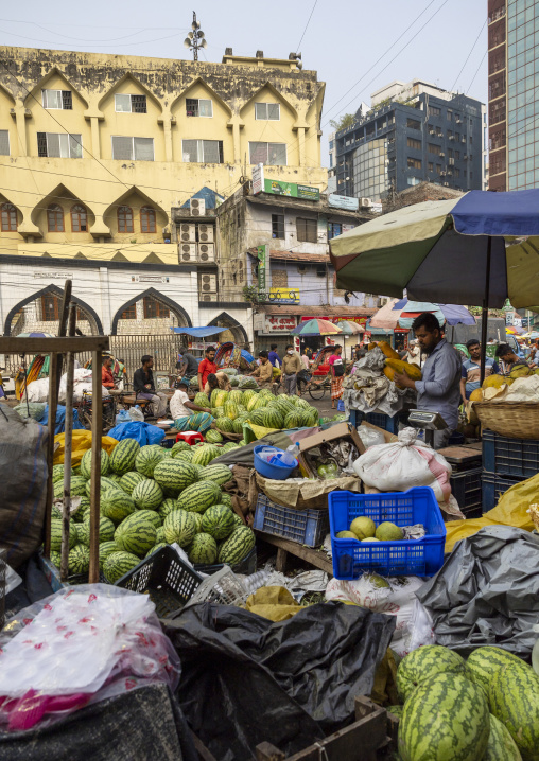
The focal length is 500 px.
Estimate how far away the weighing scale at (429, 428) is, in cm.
382.9
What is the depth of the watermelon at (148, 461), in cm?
473.4
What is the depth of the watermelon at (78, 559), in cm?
358.1
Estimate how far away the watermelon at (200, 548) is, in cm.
382.2
